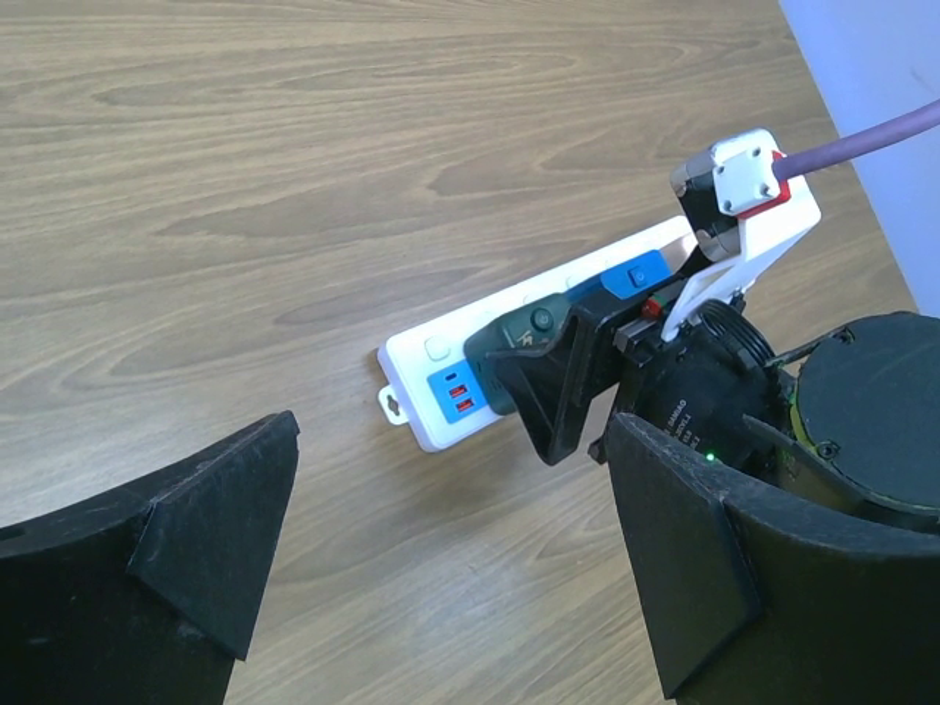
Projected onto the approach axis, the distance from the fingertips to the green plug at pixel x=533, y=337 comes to 6 inches.
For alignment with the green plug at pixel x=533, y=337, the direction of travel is right.
